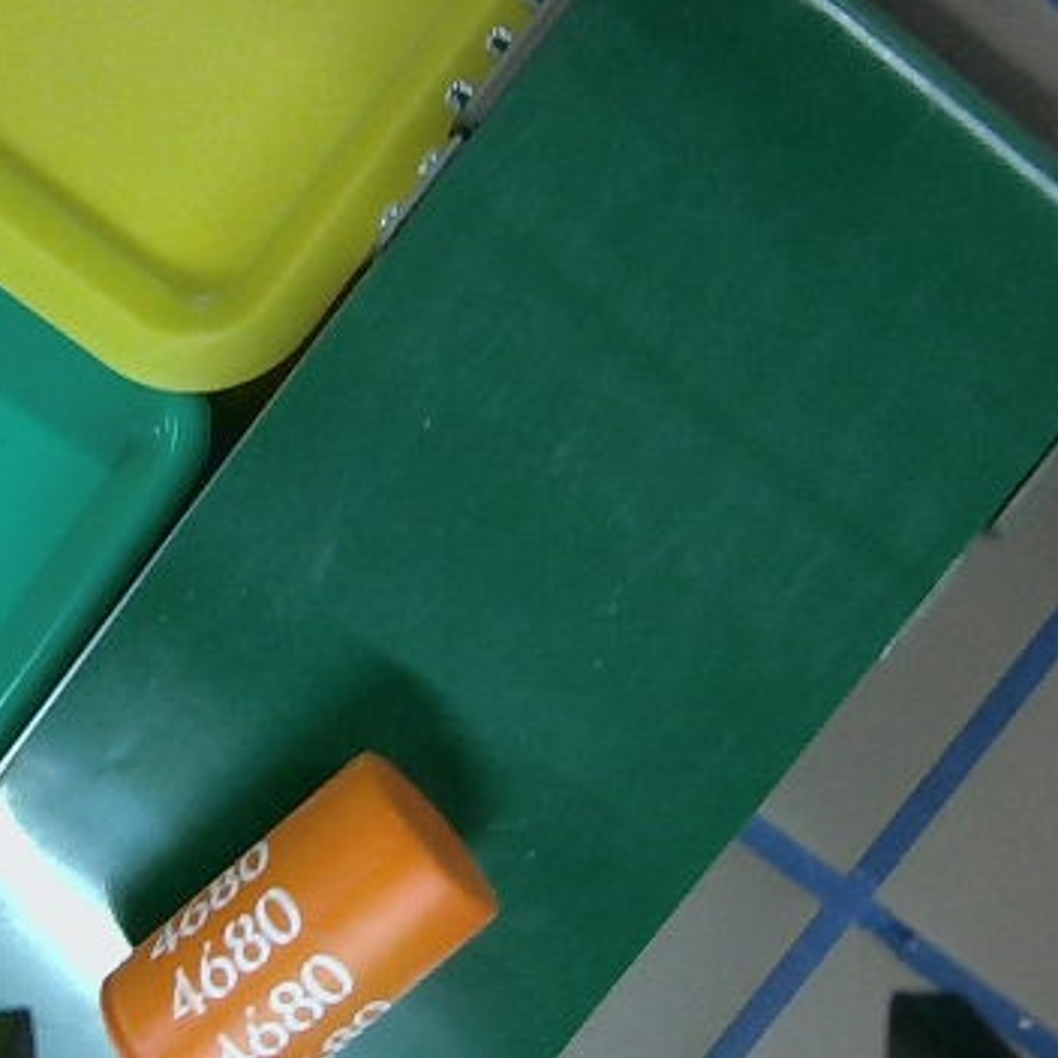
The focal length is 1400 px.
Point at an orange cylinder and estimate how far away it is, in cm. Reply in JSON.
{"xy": [299, 948], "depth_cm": 28.3}
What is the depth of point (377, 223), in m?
0.35
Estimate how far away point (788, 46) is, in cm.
31.0
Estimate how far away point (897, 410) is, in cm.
31.8
